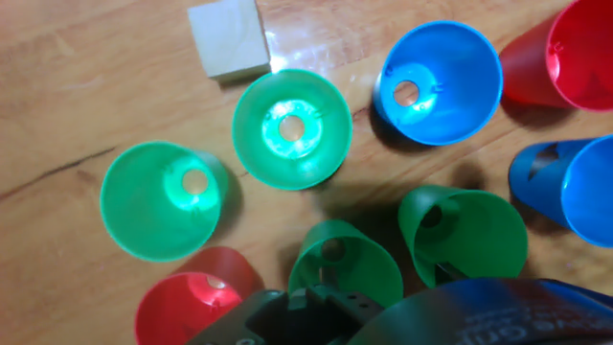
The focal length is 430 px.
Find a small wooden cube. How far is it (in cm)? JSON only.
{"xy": [224, 20], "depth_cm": 30.5}
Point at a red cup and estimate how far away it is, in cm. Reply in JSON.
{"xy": [556, 58], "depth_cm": 36.5}
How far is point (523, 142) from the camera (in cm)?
37.2
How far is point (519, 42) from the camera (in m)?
0.323
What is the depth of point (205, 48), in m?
0.307
